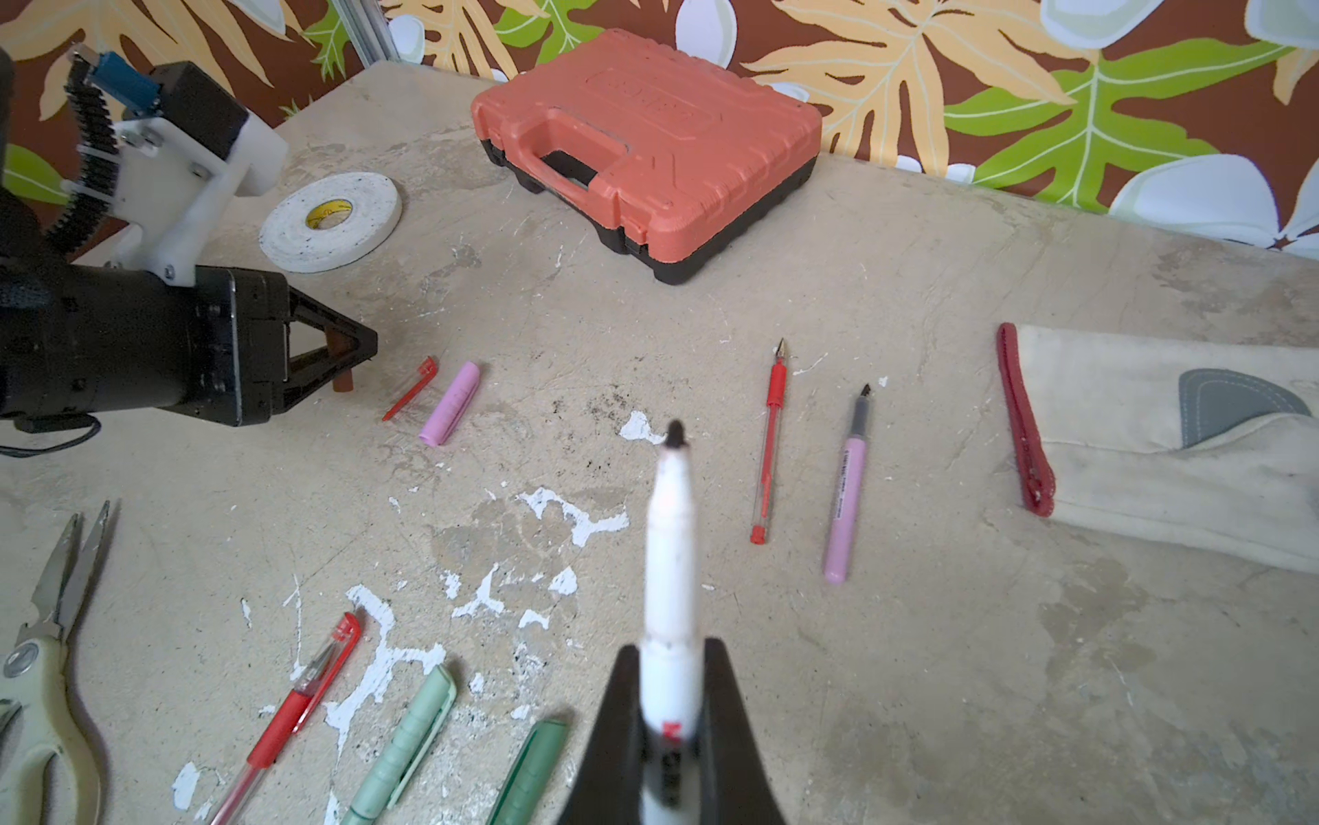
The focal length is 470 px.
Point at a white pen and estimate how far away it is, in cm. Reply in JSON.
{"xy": [670, 643], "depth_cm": 7.3}
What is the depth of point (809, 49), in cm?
42.0
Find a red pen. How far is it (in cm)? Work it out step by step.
Location: (780, 353)
Edge pixels: (757, 544), (782, 339)
Size in the image = sqrt((782 - 757)^2 + (544 - 339)^2) = 207 px
True size ≈ 13.4 cm
Depth = focal length * true size / size in the image = 470 * 13.4 / 207 = 30.4 cm
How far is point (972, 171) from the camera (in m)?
0.430
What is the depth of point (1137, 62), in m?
0.333
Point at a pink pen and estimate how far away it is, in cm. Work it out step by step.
Location: (854, 448)
Edge pixels: (833, 583), (866, 385)
Size in the image = sqrt((866 - 833)^2 + (583 - 385)^2) = 201 px
True size ≈ 11.9 cm
Depth = focal length * true size / size in the image = 470 * 11.9 / 201 = 27.8 cm
